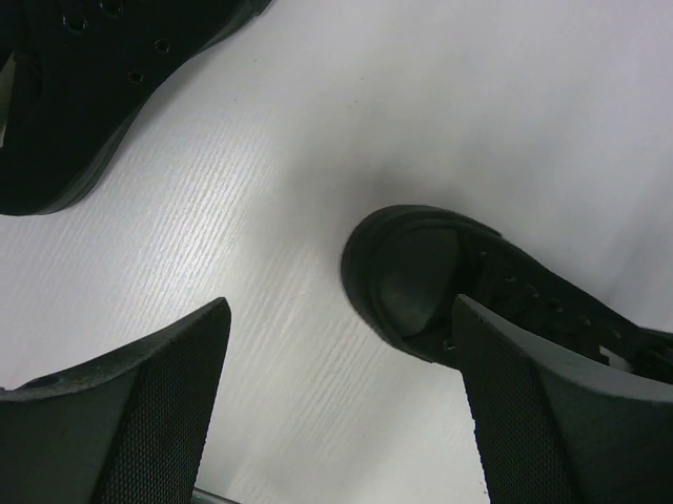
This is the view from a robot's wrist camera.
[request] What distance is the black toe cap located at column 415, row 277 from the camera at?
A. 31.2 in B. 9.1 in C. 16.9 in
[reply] B.
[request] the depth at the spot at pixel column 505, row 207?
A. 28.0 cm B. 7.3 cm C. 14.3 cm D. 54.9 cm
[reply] A.
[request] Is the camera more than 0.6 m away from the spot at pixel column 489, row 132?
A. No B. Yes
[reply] A.
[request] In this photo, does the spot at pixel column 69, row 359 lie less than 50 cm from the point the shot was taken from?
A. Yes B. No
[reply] A.
